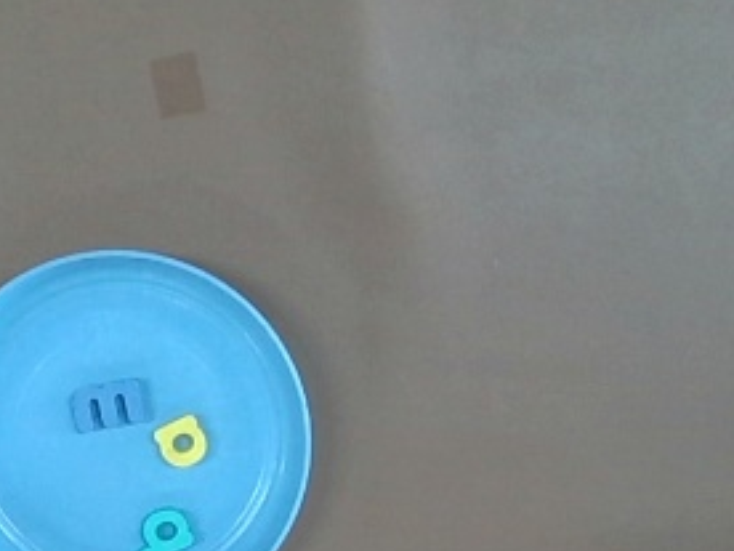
What's the depth of the point at column 554, row 312 in this frame? Answer: The camera is 57.0 centimetres from the point at column 554, row 312.
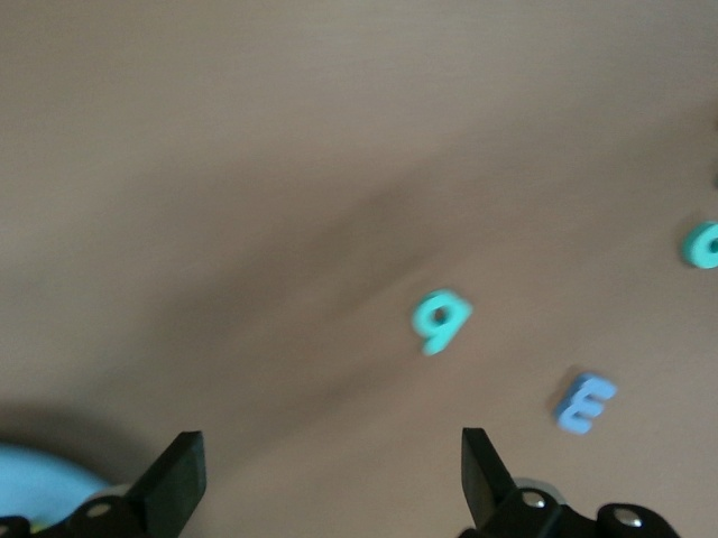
What's the depth of the point at column 522, row 512 in this frame? Answer: The camera is 9.9 centimetres from the point at column 522, row 512.
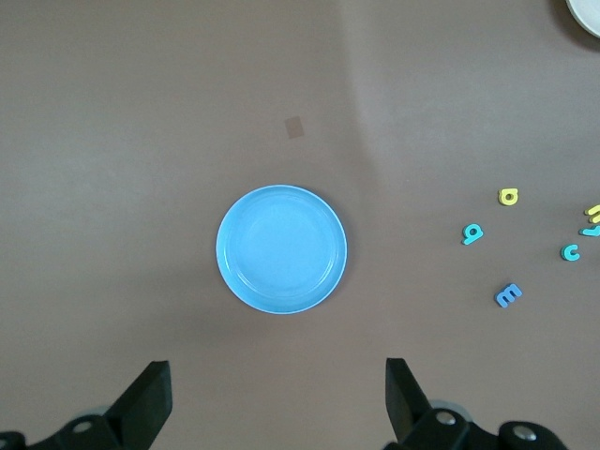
What's the depth of the point at column 408, row 289 in this frame? Answer: The camera is 57.2 centimetres from the point at column 408, row 289.
